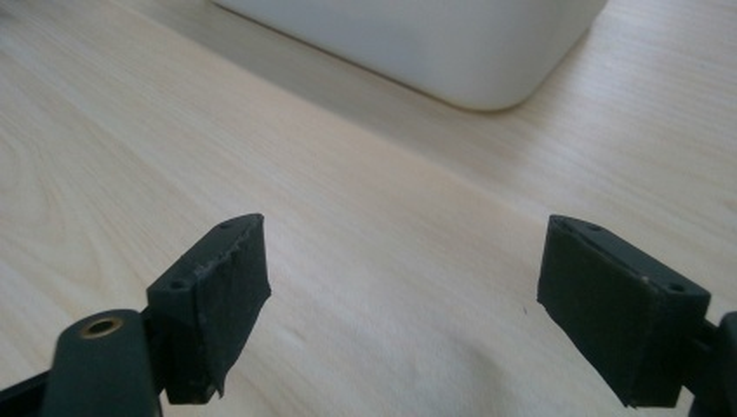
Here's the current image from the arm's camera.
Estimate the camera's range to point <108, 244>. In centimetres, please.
Approximately 15.5 centimetres
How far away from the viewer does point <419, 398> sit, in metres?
Approximately 0.119 metres
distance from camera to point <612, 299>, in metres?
Approximately 0.073 metres
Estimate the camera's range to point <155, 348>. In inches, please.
Approximately 2.4 inches
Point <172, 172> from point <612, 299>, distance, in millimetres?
Approximately 179 millimetres
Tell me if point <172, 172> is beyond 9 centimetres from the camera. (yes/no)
Yes
